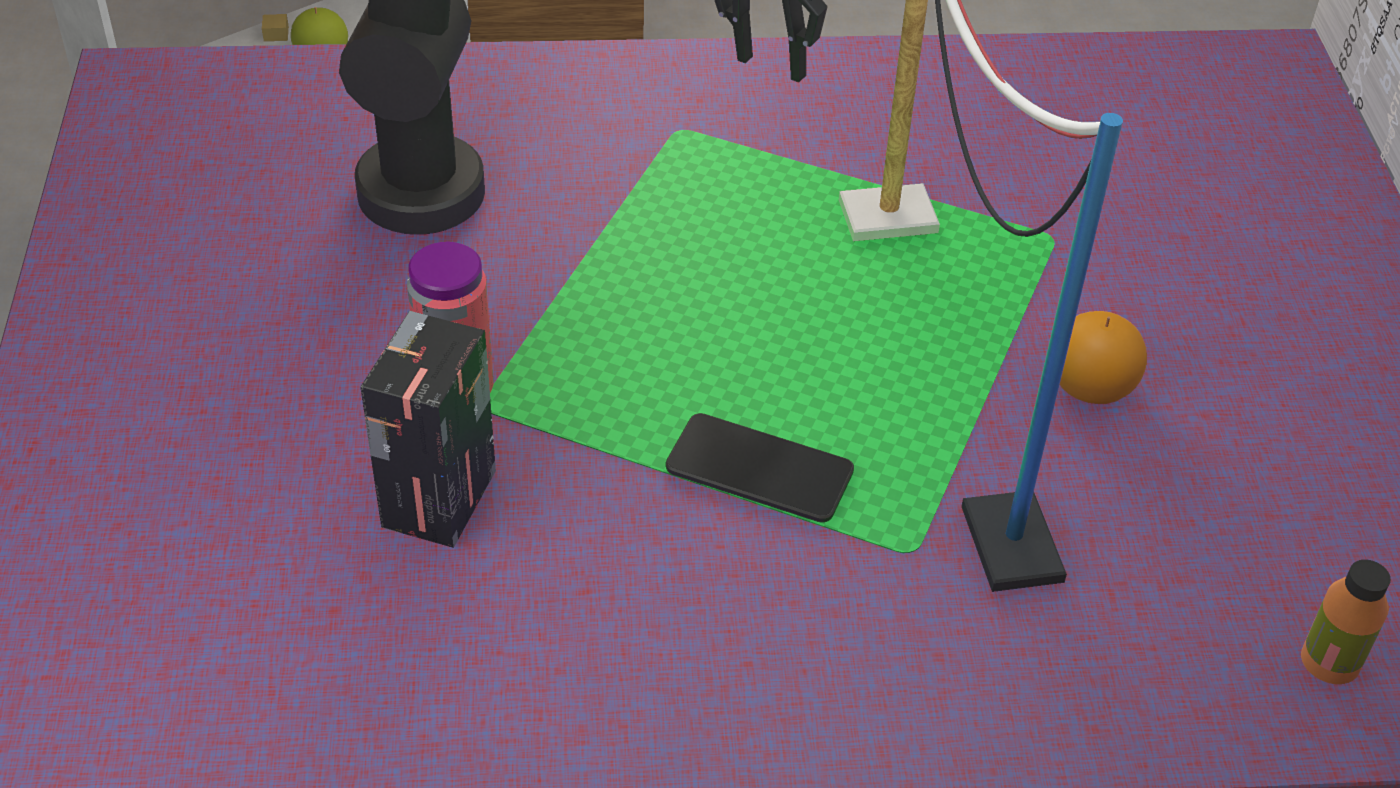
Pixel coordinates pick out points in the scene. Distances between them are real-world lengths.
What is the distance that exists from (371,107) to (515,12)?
1231mm

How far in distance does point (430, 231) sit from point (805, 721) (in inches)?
25.32

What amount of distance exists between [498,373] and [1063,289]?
55.4cm

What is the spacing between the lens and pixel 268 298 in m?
1.711

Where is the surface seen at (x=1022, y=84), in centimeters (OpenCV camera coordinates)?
(34.4, -33.0, 197.4)

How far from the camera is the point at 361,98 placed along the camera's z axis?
5.507 ft

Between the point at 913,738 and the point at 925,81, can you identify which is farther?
the point at 925,81

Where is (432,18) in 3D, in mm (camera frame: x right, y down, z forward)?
(-236, -332, 1636)

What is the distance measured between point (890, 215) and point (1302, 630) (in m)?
0.564

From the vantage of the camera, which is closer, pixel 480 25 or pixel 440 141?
pixel 440 141

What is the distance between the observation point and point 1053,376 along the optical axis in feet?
4.512

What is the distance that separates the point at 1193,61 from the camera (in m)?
2.012

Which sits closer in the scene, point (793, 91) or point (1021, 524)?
point (1021, 524)

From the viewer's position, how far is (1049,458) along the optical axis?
1.600 m

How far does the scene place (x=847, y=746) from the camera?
1390 millimetres

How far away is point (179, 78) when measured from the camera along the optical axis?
6.363 ft

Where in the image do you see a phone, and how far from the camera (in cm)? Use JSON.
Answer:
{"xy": [760, 467], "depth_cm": 157.0}

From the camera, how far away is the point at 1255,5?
3342 millimetres
